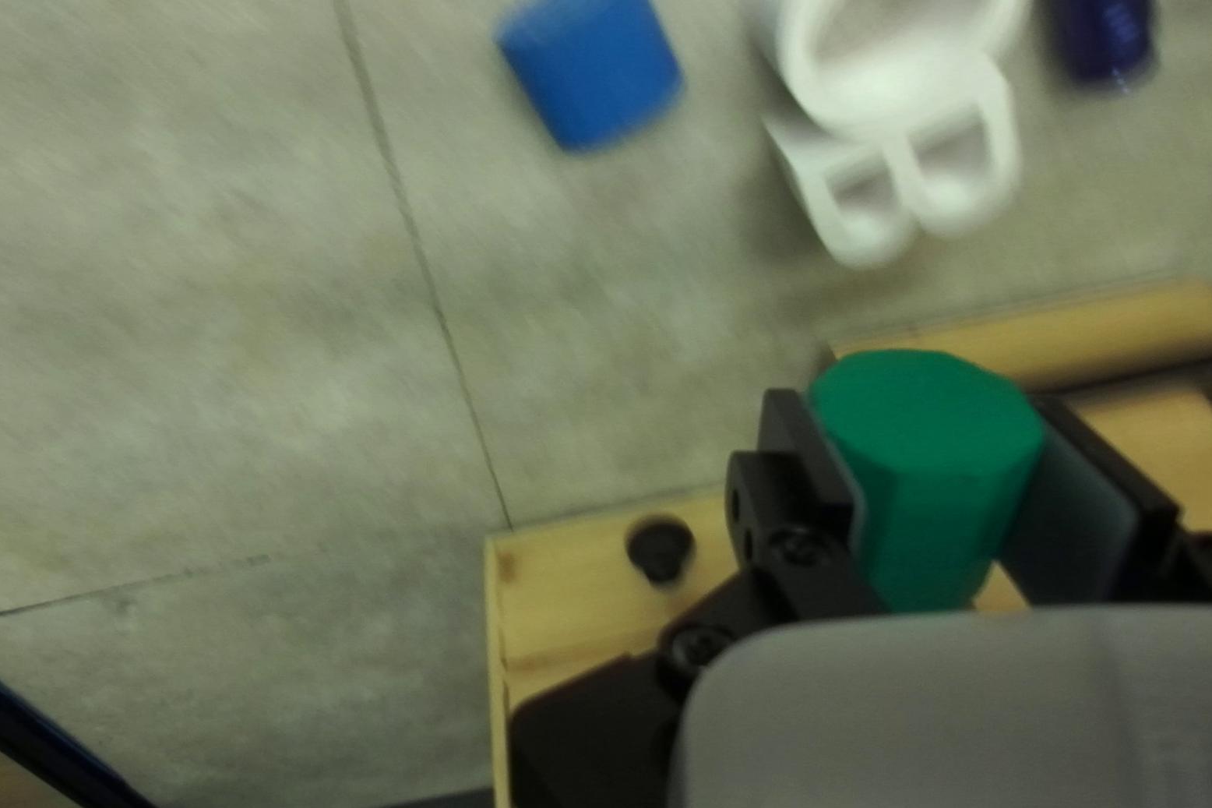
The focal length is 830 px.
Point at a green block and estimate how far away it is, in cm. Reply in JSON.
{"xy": [931, 421], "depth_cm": 15.0}
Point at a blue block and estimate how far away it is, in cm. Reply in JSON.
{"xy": [588, 51], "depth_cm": 23.6}
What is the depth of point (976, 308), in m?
0.36
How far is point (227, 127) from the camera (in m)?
0.27
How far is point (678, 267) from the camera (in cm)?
32.7
